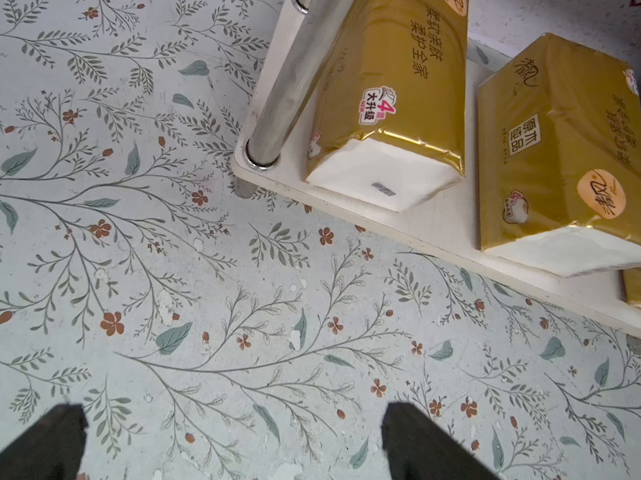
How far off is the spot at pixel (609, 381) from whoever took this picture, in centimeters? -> 42.4
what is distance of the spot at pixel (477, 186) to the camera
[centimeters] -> 33.1
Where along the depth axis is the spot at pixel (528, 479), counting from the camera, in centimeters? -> 35.7
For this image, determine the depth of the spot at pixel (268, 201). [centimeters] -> 31.6
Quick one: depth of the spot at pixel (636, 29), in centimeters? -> 49.9
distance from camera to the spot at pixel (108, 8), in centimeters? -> 29.5
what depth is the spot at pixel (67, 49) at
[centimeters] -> 26.8
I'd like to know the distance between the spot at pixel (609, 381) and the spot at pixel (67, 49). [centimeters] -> 62.6
